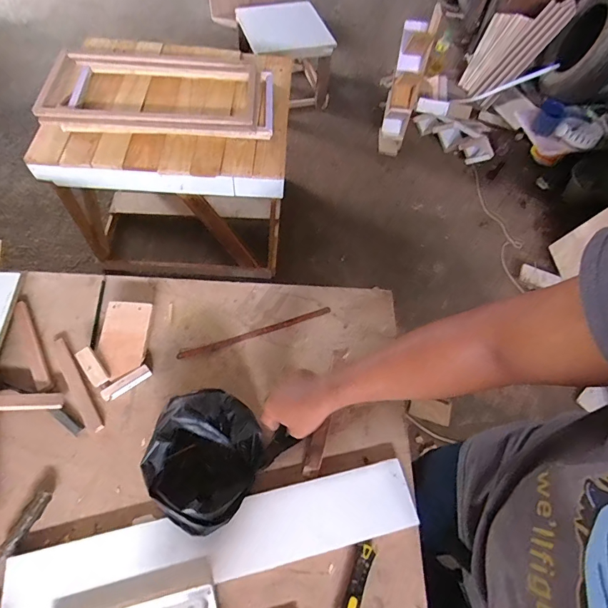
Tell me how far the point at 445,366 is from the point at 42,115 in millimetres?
1423

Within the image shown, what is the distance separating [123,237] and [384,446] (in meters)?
1.538

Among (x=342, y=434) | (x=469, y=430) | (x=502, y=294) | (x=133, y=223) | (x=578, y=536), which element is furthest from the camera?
(x=502, y=294)

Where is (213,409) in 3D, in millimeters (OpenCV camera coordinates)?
(-137, 160, 611)

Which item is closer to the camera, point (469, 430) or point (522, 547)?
point (522, 547)

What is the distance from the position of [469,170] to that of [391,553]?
203.3cm

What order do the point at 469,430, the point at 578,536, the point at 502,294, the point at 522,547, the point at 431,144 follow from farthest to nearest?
the point at 431,144 > the point at 502,294 > the point at 469,430 > the point at 522,547 > the point at 578,536

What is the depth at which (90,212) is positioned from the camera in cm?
158.1

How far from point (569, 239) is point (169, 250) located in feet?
6.109

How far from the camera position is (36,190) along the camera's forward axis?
6.614 feet

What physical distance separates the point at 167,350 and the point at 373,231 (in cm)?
144.6

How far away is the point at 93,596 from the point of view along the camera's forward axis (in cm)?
55.5

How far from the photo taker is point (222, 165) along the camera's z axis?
123.3 cm

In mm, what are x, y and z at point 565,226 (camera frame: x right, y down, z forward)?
(1331, -394, 2043)

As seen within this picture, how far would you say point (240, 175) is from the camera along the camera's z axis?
1.223 metres

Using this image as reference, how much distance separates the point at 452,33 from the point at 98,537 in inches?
104.88

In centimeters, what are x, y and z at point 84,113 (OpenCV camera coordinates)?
(-67.5, -58.8, 123.6)

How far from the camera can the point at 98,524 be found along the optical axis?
0.610 meters

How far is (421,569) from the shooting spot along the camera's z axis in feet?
2.021

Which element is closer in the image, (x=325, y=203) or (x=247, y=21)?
(x=325, y=203)

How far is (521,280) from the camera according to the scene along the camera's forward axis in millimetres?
1805

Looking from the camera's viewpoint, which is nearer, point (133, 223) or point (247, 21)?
point (133, 223)

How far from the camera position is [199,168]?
122.5 centimetres
